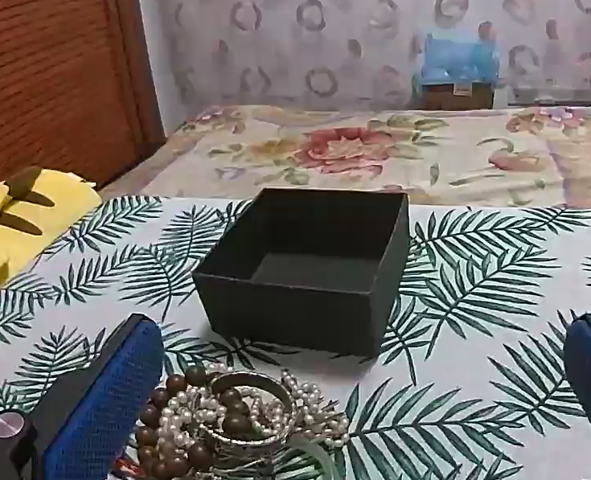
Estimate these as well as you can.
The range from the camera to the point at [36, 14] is 1.03 meters.
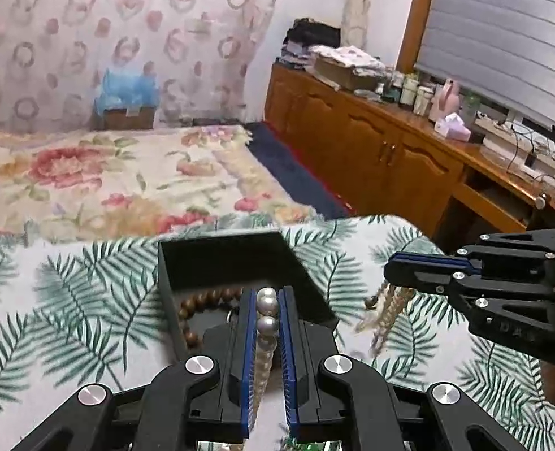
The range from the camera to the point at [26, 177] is 0.90 meters.
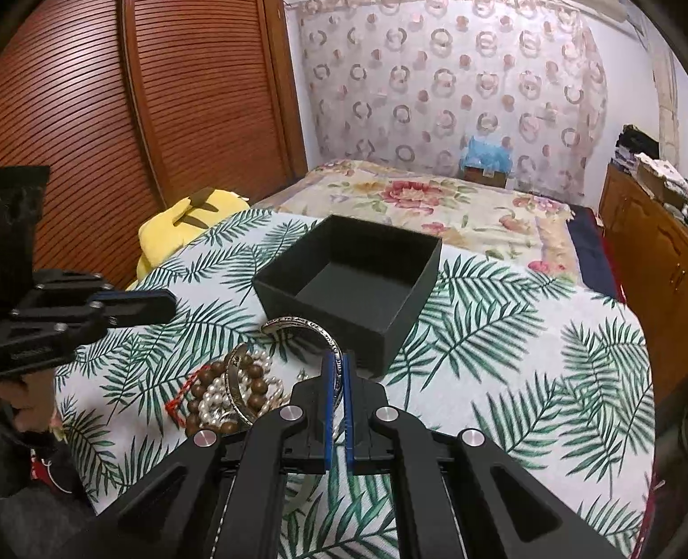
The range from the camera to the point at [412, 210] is 1.04 meters.
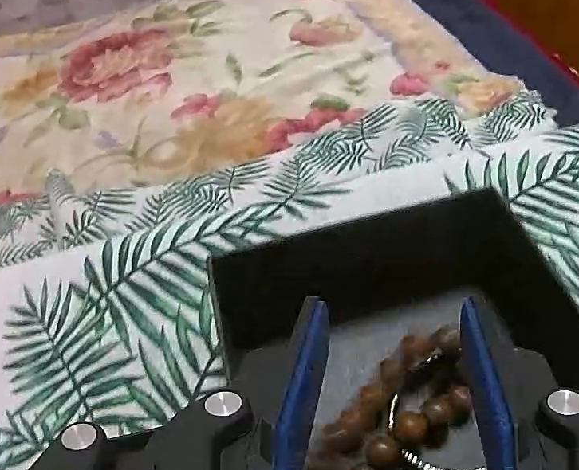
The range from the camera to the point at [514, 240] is 0.19 meters.
